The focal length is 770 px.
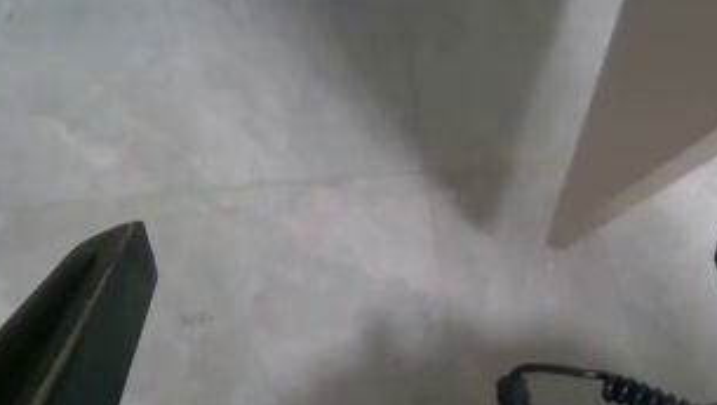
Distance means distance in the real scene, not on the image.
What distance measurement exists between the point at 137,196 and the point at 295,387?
0.806ft

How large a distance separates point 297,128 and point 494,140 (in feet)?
0.694

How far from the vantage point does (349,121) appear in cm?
82.2

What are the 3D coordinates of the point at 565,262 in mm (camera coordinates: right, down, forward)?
(217, 64, 804)

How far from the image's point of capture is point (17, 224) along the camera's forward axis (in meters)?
0.751

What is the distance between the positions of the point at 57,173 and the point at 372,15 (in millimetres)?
367

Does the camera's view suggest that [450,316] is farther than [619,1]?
No

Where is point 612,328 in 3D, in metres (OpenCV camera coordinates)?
(0.266, 0.133, 0.791)

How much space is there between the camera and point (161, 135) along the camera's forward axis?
794 millimetres

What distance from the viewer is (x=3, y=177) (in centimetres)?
76.1

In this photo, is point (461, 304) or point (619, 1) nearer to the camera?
point (461, 304)

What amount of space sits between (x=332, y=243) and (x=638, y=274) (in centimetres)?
32.9

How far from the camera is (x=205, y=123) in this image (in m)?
0.803

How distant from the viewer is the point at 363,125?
0.823 metres

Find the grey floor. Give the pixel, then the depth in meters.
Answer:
(316, 151), 0.809 meters

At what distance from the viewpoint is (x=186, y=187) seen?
78.3 cm

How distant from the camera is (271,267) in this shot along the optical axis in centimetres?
77.0
